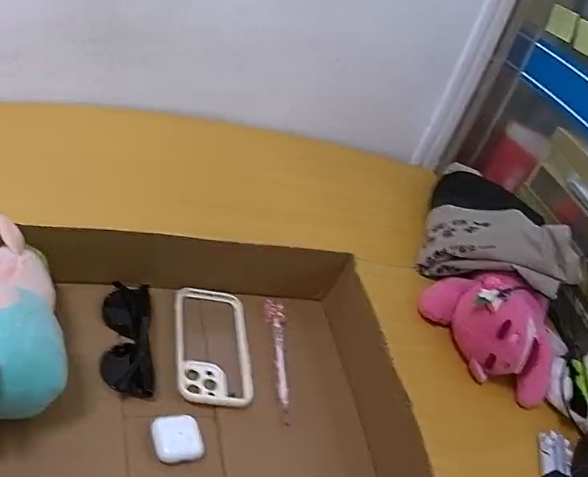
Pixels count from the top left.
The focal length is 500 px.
is the spot at pixel (x=137, y=116) closer than 2000 mm to the camera -> Yes.
How far is the pink plush @ (x=500, y=326) from me, looking through this camera? A rough figure will do. -> 633 mm.
Which is the closer of the two, the white earbud case @ (x=175, y=439) or the white phone case @ (x=201, y=379)? -> The white earbud case.
Depth ordering question: the spot at pixel (x=80, y=109) in front of the pink pen @ (x=280, y=355) relative to the camera? -> No.
Depth estimate for the spot at pixel (x=465, y=7), please. A rough figure will do. -> 971 mm.
Is the shallow cardboard box @ (x=385, y=395) less than 200 mm out from the lens? -> No.
Between the spot at pixel (x=10, y=270) and the spot at pixel (x=304, y=108), what's closest to the camera? -> The spot at pixel (x=10, y=270).
Compute the depth of the spot at pixel (x=389, y=158) in camera coordinates. A rough figure will do. -> 1168 mm.
